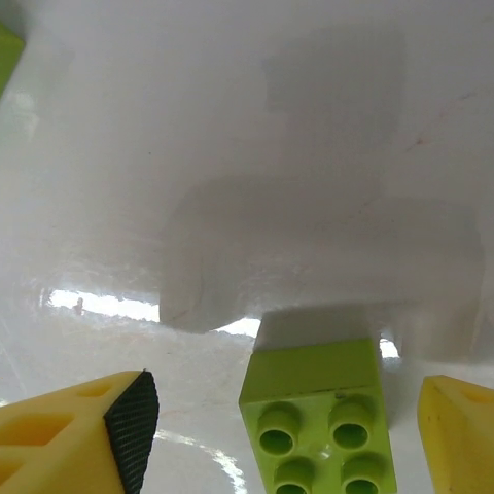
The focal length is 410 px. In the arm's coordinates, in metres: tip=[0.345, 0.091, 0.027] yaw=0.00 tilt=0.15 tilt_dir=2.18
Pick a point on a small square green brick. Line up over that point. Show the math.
Small square green brick: at (316, 417)
Spot straight below the gripper: (286, 391)
Gap right in the picture ≈ 0.007 m
Gap up in the picture ≈ -0.001 m
Picture right, in the arm's axes = (cos(yaw), sin(yaw)) = (cos(0.00), sin(0.00)) = (1.000, 0.000)
Picture up, in the arm's axes = (-sin(yaw), cos(yaw)) = (0.000, 1.000)
Move = gap right × picture right + gap up × picture up = 0.007 × (1.000, 0.000) + (-0.001) × (0.000, 1.000) = (0.007, -0.001) m
Goal = tip + move = (0.345, 0.091) + (0.007, -0.001) = (0.352, 0.090) m
Distance to move = √(0.007² + (-0.001)²) = 0.007 m
Lined up already (within 0.02 m)? 0.007 < 0.02, so yes
